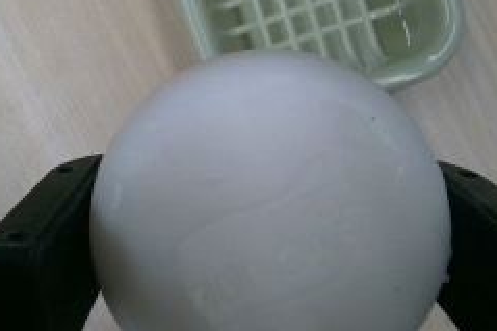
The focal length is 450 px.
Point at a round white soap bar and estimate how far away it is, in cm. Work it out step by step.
Location: (271, 213)
Opposite edges: (92, 225), (448, 225)
Size in the image = 448 - 92 = 356 px
Physical size: about 6.1 cm
Distance from the camera = focal length * physical size / size in the image = 450 * 6.1 / 356 = 7.7 cm
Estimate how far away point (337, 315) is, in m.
0.072
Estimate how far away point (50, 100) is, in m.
0.178
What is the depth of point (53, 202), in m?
0.078
